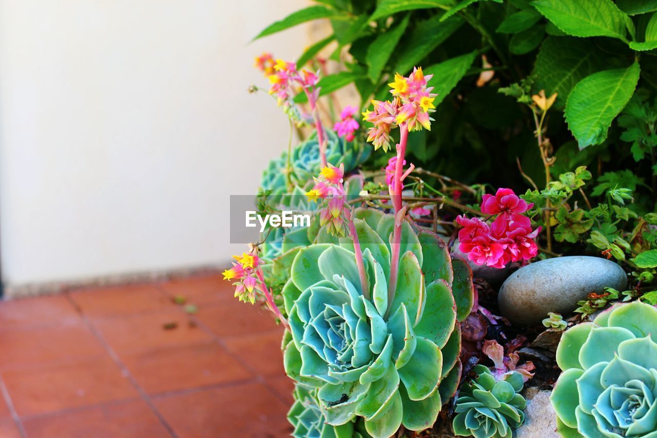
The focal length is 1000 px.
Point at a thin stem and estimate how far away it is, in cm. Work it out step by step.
Pixel: (398, 213)
Edges: (387, 315), (403, 123)
Apparent size = √((403 − 387)² + (315 − 123)²) = 193 px
Actual size ≈ 14.0 cm
Depth = focal length × actual size ÷ apparent size = 1000 × 14.0 ÷ 193 = 72.5 cm
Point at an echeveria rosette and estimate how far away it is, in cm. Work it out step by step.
Pixel: (312, 160)
Edges: (262, 179), (368, 145)
Apparent size = √((368 − 262)² + (179 − 145)²) = 111 px
Actual size ≈ 11.2 cm
Depth = focal length × actual size ÷ apparent size = 1000 × 11.2 ÷ 111 = 100.9 cm
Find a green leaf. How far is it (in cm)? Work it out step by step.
Pixel: (299, 19)
Edges: (253, 38), (339, 12)
Apparent size = √((339 − 253)² + (38 − 12)²) = 90 px
Actual size ≈ 9.0 cm
Depth = focal length × actual size ÷ apparent size = 1000 × 9.0 ÷ 90 = 100.0 cm
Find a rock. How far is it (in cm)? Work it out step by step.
Pixel: (556, 286)
Edges: (499, 303), (621, 267)
Apparent size = √((621 − 499)² + (303 − 267)²) = 127 px
Actual size ≈ 9.9 cm
Depth = focal length × actual size ÷ apparent size = 1000 × 9.9 ÷ 127 = 78.0 cm
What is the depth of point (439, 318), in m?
0.735
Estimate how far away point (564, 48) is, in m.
0.869
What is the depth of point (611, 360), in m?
0.684
